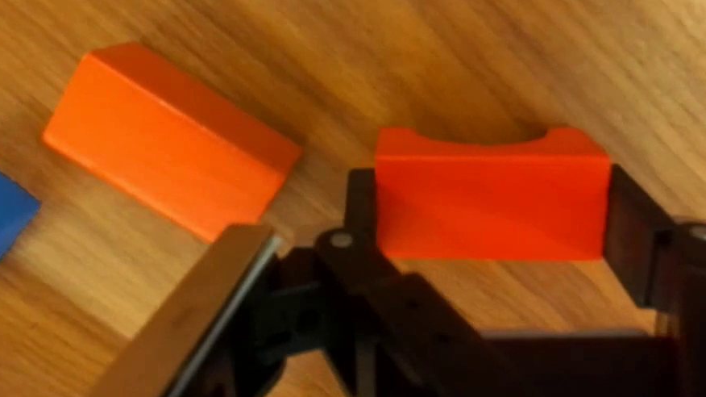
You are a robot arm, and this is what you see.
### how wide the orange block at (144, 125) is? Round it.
4 cm.

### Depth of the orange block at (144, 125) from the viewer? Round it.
15 cm.

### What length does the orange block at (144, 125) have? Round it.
6 cm.

